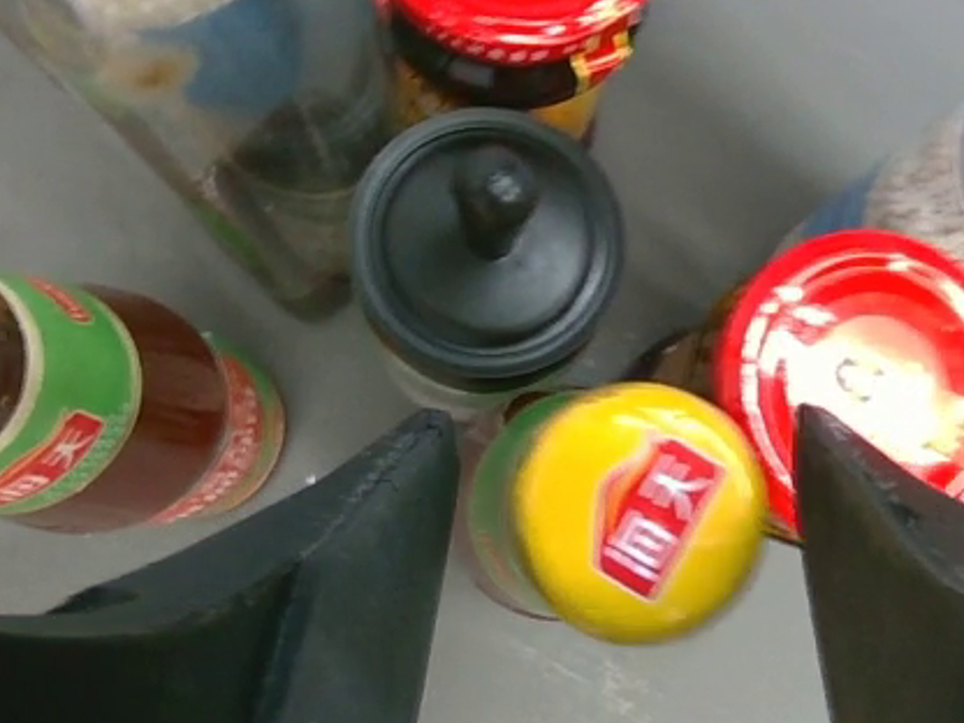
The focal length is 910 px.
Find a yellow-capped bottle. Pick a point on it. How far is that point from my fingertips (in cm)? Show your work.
Where the fingertips would meet: pixel (620, 431), depth ≈ 14.9 cm
Yellow-capped bottle: pixel (615, 508), depth ≈ 11.1 cm
Forward = object depth - fingertip depth = 11.1 - 14.9 = -3.8 cm
Right of the fingertips ≈ -0.1 cm
Down from the fingertips ≈ 0.5 cm
Total distance = sqrt(forward^2 + right^2 + down^2) = sqrt((-3.8)^2 + (-0.1)^2 + 0.5^2) = 3.8 cm
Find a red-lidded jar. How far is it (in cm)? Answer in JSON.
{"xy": [863, 325], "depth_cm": 17.9}
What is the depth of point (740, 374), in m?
0.171
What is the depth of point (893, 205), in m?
0.221
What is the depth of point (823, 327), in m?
0.177
